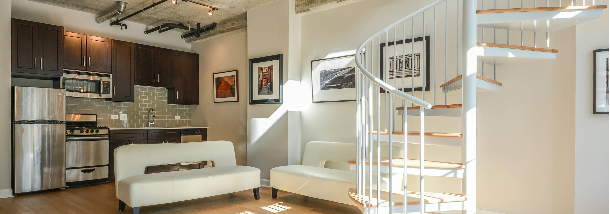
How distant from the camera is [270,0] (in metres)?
5.47

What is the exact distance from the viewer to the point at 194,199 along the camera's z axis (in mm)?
4484

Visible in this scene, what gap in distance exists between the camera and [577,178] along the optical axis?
10.4ft

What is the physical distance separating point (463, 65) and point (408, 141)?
0.73 m

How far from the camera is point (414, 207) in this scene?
2.53 metres

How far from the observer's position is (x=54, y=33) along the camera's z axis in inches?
204

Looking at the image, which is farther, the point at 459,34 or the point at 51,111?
the point at 51,111

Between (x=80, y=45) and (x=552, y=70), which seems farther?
(x=80, y=45)

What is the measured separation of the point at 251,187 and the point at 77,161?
9.12ft

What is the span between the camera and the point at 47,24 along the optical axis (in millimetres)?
5074

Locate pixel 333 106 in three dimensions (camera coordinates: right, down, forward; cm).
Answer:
(40, 0, 501)

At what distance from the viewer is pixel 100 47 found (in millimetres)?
5852

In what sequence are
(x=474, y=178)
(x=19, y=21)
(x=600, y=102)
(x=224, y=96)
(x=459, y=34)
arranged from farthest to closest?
(x=224, y=96), (x=19, y=21), (x=459, y=34), (x=600, y=102), (x=474, y=178)

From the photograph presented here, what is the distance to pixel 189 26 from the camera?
684cm

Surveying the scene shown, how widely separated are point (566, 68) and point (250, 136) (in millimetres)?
4185

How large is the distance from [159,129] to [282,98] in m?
2.42

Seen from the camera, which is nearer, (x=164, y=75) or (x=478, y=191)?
(x=478, y=191)

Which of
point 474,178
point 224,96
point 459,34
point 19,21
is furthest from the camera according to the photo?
point 224,96

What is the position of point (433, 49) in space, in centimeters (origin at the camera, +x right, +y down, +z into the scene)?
(142, -64, 398)

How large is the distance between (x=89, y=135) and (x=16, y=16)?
2.04m

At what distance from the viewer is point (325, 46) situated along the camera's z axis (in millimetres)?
5164

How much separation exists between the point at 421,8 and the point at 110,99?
510cm

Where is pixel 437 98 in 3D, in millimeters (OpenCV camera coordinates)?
(1470, -94, 4004)
